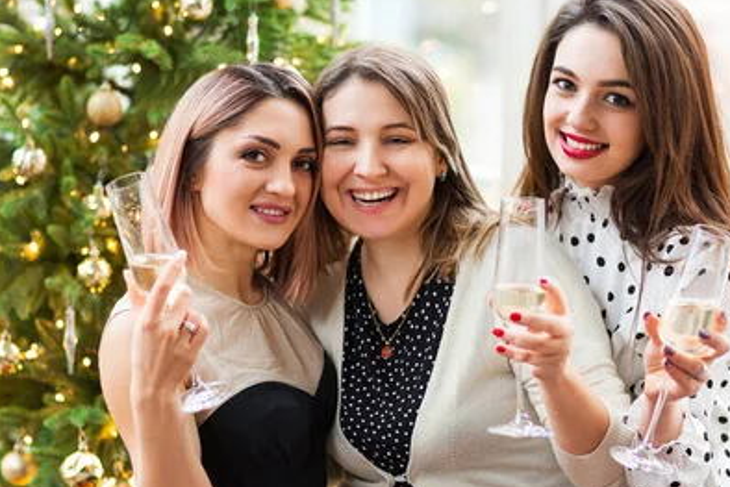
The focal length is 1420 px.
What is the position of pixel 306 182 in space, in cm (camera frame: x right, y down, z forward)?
(-9, -9, 218)

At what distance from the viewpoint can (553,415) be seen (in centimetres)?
193

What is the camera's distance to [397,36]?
384 centimetres

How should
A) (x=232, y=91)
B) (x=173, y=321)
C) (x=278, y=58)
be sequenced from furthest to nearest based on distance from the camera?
(x=278, y=58), (x=232, y=91), (x=173, y=321)

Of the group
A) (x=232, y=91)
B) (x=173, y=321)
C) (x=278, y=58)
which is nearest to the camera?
(x=173, y=321)

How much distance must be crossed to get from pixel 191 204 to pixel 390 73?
0.36 m

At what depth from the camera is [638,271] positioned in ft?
7.00

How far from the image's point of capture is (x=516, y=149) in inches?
134

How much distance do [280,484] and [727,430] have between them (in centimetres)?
69

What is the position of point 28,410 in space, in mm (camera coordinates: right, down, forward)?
(-682, 338, 2889)

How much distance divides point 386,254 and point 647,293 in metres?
0.42

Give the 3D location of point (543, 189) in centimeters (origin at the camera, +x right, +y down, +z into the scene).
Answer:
(30, -9, 236)

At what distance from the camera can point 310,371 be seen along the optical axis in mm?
2222

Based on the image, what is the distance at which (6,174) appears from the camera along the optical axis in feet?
9.29

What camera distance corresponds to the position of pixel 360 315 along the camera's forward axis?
7.42ft

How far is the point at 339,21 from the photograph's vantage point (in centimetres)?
331

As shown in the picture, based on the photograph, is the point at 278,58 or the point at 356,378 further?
the point at 278,58

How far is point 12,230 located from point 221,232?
0.74m

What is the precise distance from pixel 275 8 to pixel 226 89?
734 mm

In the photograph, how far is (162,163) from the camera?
2.16 m

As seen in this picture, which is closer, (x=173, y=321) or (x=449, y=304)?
(x=173, y=321)

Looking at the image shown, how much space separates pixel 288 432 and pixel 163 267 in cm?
40
